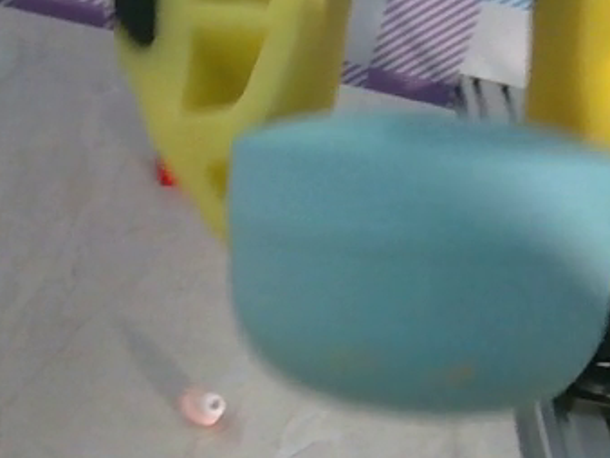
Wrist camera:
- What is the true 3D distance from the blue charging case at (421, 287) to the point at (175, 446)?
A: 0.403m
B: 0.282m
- B
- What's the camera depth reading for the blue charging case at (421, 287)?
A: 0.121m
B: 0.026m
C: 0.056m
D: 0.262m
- C
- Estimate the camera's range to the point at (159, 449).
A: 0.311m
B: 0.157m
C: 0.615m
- A
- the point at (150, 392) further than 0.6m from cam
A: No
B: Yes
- A
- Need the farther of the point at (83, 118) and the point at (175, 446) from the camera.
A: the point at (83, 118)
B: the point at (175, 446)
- A
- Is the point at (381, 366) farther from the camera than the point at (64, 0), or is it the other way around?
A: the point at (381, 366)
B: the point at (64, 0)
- B
